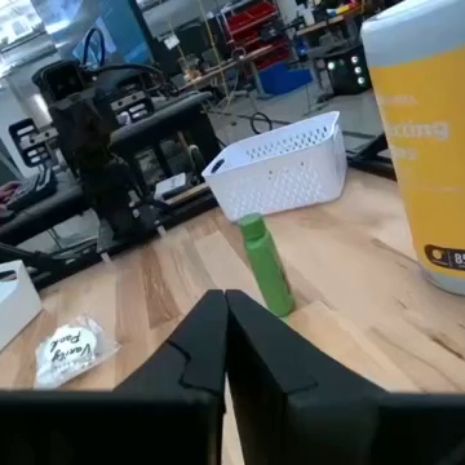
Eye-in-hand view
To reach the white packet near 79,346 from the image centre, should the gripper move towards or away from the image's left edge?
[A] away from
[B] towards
B

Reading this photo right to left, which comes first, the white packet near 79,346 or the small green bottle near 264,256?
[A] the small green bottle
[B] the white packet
A

